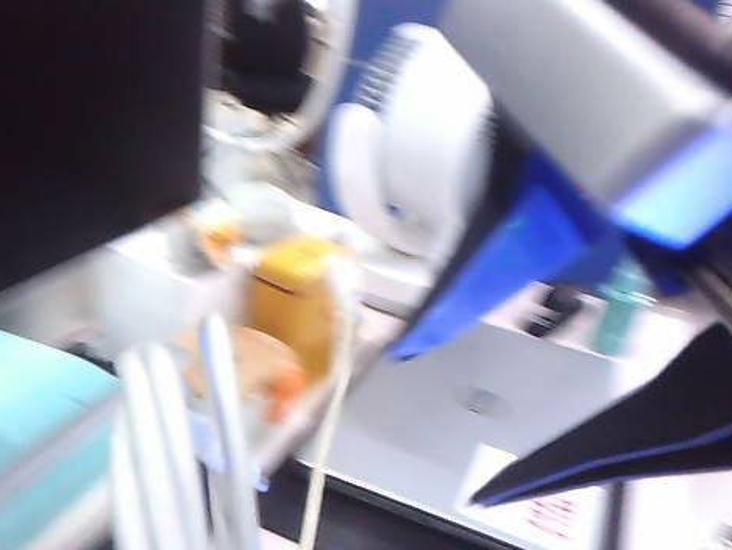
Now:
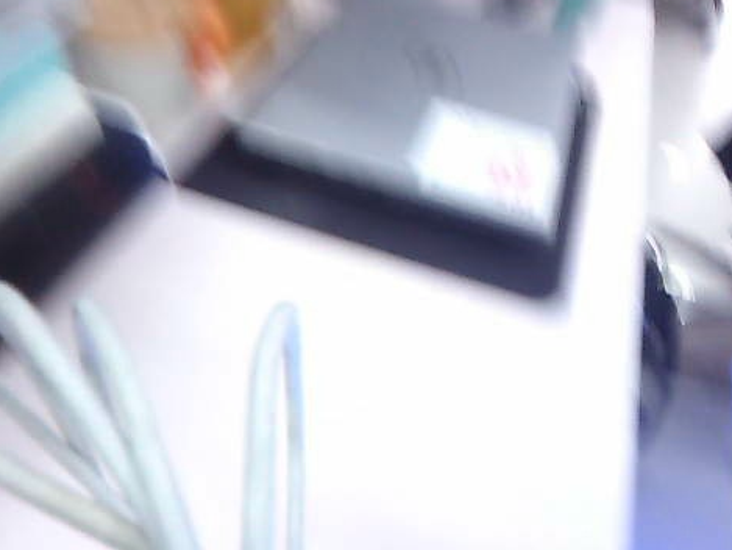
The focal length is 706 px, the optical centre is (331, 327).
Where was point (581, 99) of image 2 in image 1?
hidden
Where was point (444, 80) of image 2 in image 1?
[490, 417]
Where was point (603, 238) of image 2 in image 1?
out of view
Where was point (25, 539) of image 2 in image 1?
out of view
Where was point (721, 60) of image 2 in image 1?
out of view
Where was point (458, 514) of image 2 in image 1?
out of view
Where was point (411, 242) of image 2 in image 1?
out of view
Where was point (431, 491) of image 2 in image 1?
out of view
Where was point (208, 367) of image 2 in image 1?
out of view
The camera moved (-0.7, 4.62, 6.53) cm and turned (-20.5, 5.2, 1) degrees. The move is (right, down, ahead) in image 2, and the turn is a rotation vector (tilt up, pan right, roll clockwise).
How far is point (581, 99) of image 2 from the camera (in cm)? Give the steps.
Match in image 1: hidden, so can't triangulate
Depth ≈ 60.8 cm
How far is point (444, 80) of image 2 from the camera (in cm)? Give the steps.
Match in image 1: (490, 417)
Lens distortion: small
Corrected for the turn = (490, 417) rotated by (20.5, -5.2, -1) degrees = (425, 159)
Disparity in y = 159 − 80 = 79 px
Pixels from centre = 159 − 327 = -168 px
Depth = (focal length × move down − pixels from centre × move ahead) ÷ disparity = (706 × 4.62 − (-168) × 6.53) ÷ 79 = (3261.72 − (-1097.04)) ÷ 79 = 4358.76 ÷ 79 = 55.2 cm
